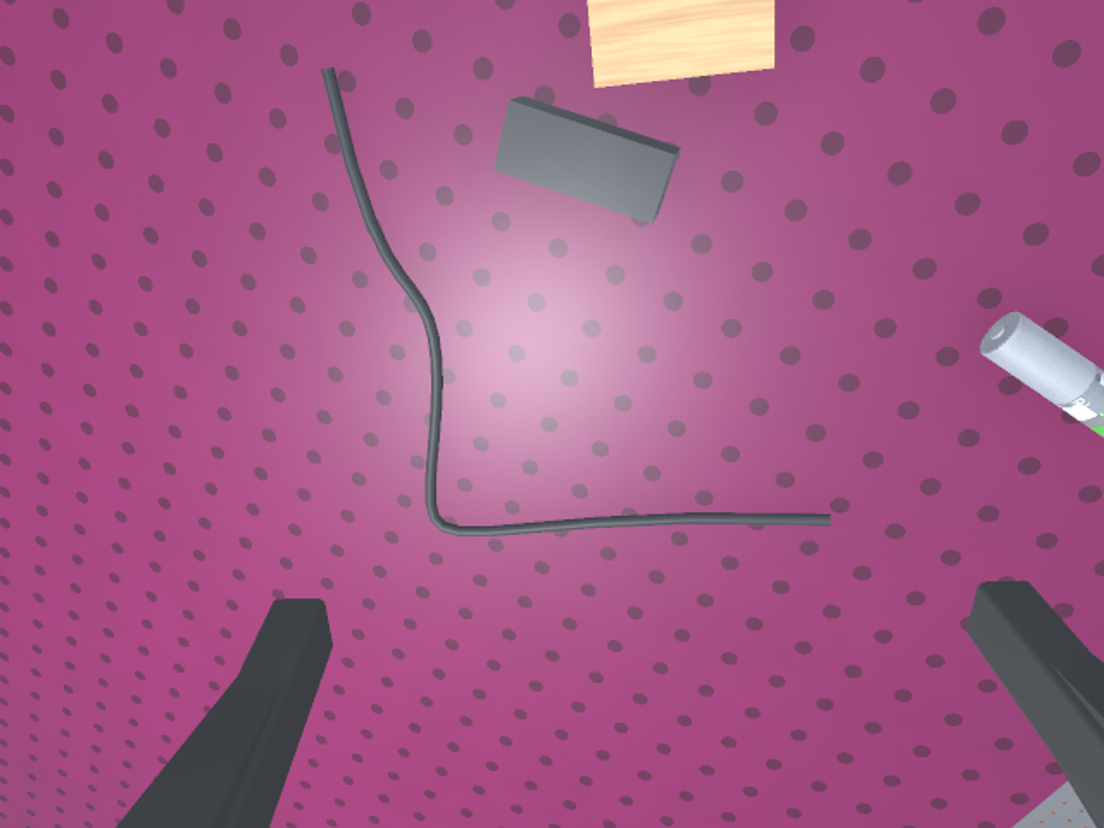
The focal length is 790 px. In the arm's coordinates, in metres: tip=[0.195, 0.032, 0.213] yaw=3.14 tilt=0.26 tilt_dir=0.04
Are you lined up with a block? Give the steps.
Block: pixel (585, 157)
Going straight down, the gripper lands at: (744, 182)
Error right in the picture ≈ -0.063 m
Error up in the picture ≈ 0.013 m
Picture right, in the arm's axes = (cos(yaw), sin(yaw)) = (cos(3.14), sin(3.14)) = (-1.000, 0.002)
Picture up, in the arm's axes = (-sin(yaw), cos(yaw)) = (-0.002, -1.000)
Move = error right · picture right + error up · picture up = -0.063 · (-1.000, 0.002) + 0.013 · (-0.002, -1.000) = (0.063, -0.013) m
New position = tip + move = (0.195, 0.032) + (0.063, -0.013) = (0.258, 0.019) m
Distance to move = √(0.063² + (-0.013)²) = 0.064 m
Lined up (within 0.02 m)? 0.064 ≥ 0.02, so no
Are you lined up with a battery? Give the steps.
Battery: pixel (1047, 368)
Going straight down, the gripper lands at: (744, 182)
Error right in the picture ≈ 0.124 m
Error up in the picture ≈ -0.066 m
Picture right, in the arm's axes = (cos(yaw), sin(yaw)) = (cos(3.14), sin(3.14)) = (-1.000, 0.002)
Picture up, in the arm's axes = (-sin(yaw), cos(yaw)) = (-0.002, -1.000)
Move = error right · picture right + error up · picture up = 0.124 · (-1.000, 0.002) + (-0.066) · (-0.002, -1.000) = (-0.124, 0.066) m
New position = tip + move = (0.195, 0.032) + (-0.124, 0.066) = (0.071, 0.098) m
Distance to move = √((-0.124)² + 0.066²) = 0.140 m
Lined up (within 0.02 m)? 0.140 ≥ 0.02, so no
